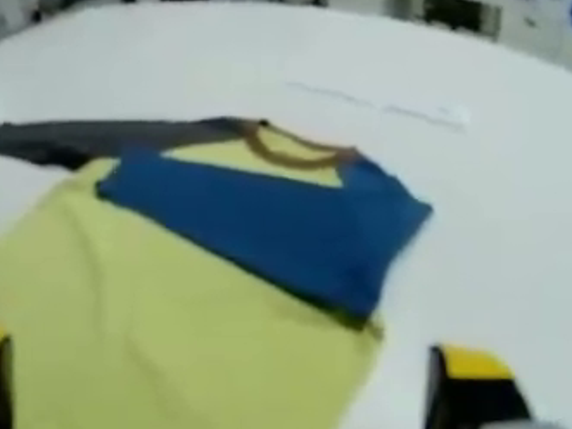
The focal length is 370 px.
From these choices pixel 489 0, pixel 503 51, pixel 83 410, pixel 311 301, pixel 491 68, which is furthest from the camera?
pixel 489 0

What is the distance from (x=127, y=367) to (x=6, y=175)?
0.343m

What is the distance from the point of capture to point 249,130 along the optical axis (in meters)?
0.426

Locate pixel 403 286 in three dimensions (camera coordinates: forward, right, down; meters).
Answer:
(0.268, 0.091, 0.055)

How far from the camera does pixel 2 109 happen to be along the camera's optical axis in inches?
21.06

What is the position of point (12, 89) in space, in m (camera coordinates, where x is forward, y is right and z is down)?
(0.613, -0.604, -0.275)

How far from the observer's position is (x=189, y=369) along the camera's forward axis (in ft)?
0.724

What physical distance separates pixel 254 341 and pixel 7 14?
194.76 inches

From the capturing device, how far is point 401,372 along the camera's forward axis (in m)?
0.217

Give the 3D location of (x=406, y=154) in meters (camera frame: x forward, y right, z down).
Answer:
(0.382, 0.134, -0.061)

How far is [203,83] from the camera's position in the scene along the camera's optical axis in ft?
1.750

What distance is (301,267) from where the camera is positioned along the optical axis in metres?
0.282

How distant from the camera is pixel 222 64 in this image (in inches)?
23.14

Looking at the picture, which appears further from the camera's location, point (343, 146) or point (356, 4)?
point (356, 4)

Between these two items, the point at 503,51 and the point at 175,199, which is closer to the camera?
the point at 175,199

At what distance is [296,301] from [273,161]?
17.3 centimetres

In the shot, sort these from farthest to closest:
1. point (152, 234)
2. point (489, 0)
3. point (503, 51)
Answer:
point (489, 0)
point (503, 51)
point (152, 234)

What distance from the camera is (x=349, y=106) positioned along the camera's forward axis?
0.461 meters

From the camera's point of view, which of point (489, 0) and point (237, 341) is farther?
point (489, 0)

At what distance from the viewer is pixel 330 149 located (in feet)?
1.308

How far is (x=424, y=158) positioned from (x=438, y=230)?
105 millimetres

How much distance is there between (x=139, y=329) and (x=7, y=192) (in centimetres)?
28.0

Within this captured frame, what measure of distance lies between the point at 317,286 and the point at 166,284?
114mm
